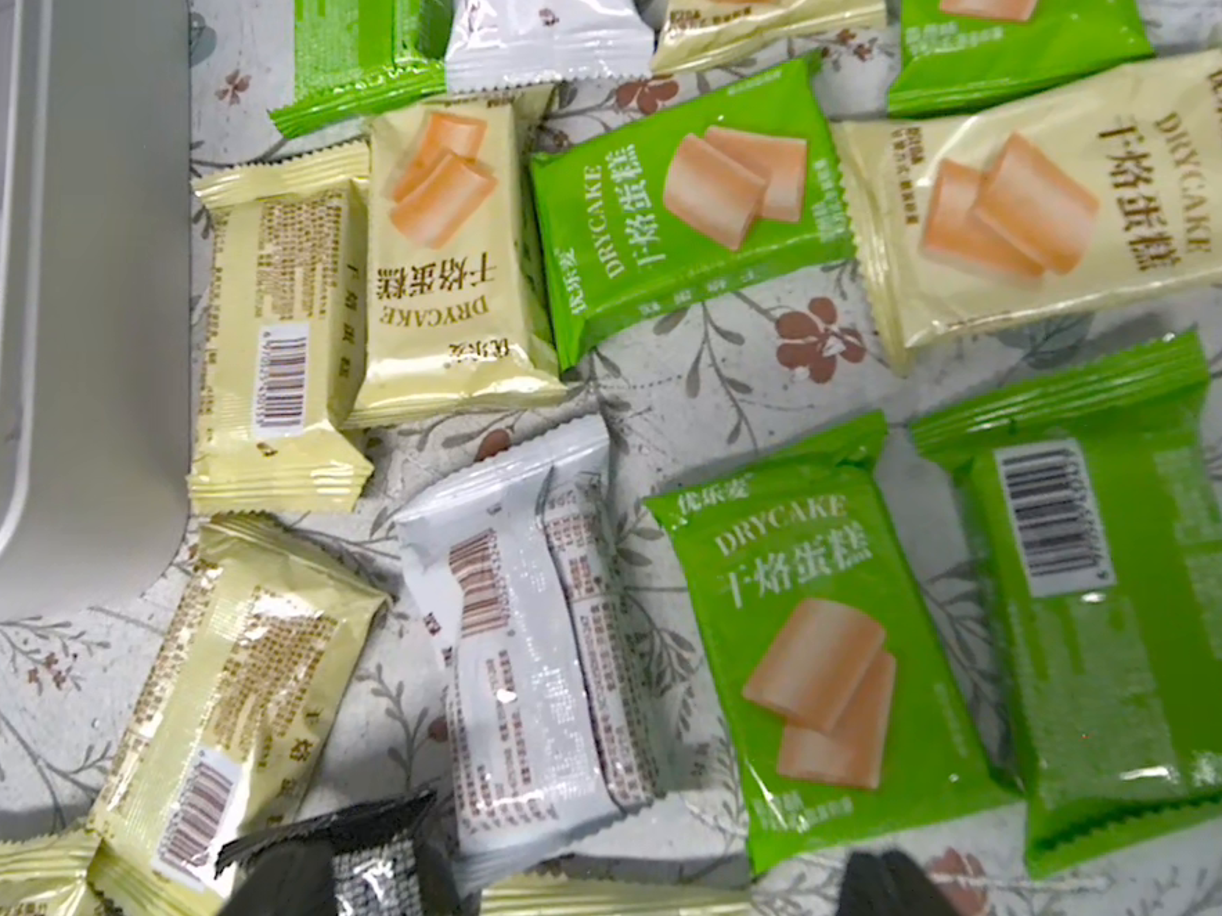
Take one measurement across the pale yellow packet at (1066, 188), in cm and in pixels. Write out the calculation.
Actual size ≈ 4.4 cm
Endpoints: (1047, 90), (1091, 309)
Apparent size = sqrt((1091 - 1047)^2 + (309 - 90)^2) = 223 px
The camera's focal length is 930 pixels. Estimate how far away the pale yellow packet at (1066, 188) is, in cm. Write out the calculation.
Depth = focal length * actual size / apparent size = 930 * 4.4 / 223 = 18.3 cm
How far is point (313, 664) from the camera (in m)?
0.214
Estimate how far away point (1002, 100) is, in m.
0.206
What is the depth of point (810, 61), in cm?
22.5
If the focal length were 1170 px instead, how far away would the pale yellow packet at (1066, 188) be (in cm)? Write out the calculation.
Depth = focal length * actual size / apparent size = 1170 * 4.4 / 223 = 23.1 cm
